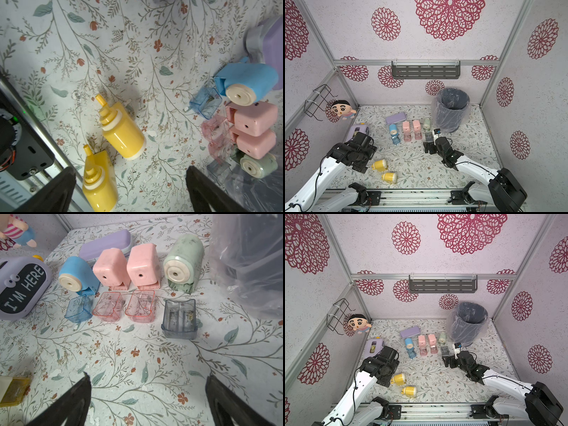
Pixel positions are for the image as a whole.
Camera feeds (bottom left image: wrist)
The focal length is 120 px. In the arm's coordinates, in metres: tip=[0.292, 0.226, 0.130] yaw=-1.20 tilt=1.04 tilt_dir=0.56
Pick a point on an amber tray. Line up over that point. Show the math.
Amber tray: pixel (13, 391)
Where the gripper would land: (172, 390)
Gap right in the image ≈ -0.310 m
Gap up in the image ≈ -0.004 m
Image right, in the arm's axes = (cos(yaw), sin(yaw)) = (cos(-1.20), sin(-1.20)) = (0.362, -0.932)
Image up, in the arm's axes = (-sin(yaw), cos(yaw)) = (0.932, 0.362)
Move = gap right × image right + gap up × image up = -0.310 × (0.362, -0.932) + (-0.004) × (0.932, 0.362) = (-0.116, 0.287) m
New position = tip + move = (0.292, 0.226) + (-0.116, 0.287) = (0.176, 0.513) m
Length of the move = √((-0.116)² + 0.287²) = 0.310 m
Lined up already (within 0.02 m)? 0.310 ≥ 0.02, so no
